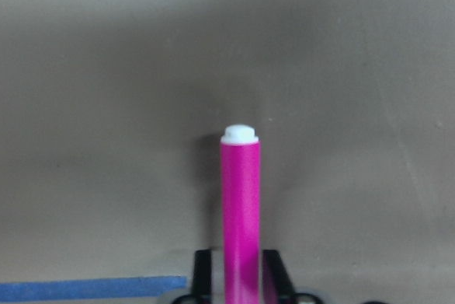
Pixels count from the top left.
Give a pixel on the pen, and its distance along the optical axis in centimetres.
[240, 211], 14.3 centimeters

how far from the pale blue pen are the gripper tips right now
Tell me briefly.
I don't see a pale blue pen.

